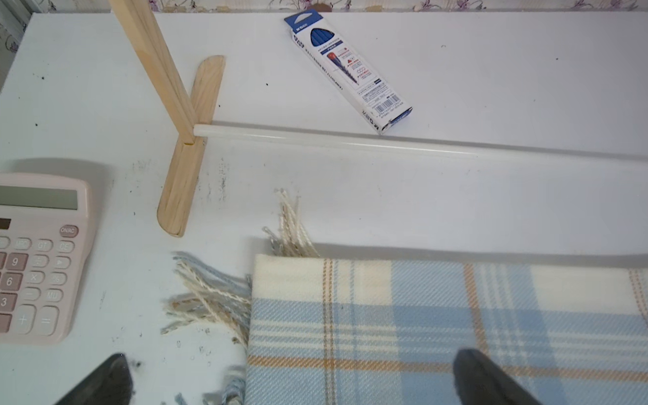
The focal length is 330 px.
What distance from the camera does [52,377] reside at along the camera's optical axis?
289 millimetres

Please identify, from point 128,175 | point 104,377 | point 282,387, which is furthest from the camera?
point 128,175

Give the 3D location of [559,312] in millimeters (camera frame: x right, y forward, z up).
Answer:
(210, 326, -91)

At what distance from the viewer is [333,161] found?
0.383 metres

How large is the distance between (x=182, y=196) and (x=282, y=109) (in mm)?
157

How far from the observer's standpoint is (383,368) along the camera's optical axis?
0.979 feet

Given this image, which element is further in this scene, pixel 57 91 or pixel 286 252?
pixel 57 91

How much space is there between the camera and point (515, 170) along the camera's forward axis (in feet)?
1.292

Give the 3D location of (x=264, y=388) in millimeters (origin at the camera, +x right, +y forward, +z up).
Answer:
(-50, 280, -142)

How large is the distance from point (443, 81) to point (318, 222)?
245 millimetres

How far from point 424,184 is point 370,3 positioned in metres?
0.291

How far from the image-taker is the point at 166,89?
0.284 meters

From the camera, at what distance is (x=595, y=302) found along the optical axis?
1.088 feet

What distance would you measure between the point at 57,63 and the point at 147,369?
387 millimetres

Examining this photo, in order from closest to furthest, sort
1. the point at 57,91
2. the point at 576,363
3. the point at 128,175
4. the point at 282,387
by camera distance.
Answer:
the point at 282,387
the point at 576,363
the point at 128,175
the point at 57,91

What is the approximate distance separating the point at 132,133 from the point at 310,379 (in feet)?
1.053

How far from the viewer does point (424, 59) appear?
447 mm

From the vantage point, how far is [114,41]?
1.391ft

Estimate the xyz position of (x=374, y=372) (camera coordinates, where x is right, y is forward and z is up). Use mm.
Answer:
(42, 297, -134)

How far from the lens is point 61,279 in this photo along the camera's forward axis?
298 millimetres

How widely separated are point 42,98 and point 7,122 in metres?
0.048

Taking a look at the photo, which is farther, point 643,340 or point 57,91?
point 57,91

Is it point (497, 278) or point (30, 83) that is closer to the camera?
point (497, 278)
